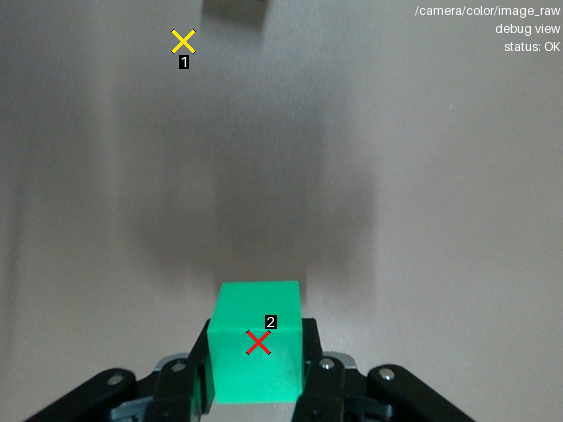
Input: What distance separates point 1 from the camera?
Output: About 18.8 cm.
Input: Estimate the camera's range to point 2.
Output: It's 12.6 cm away.
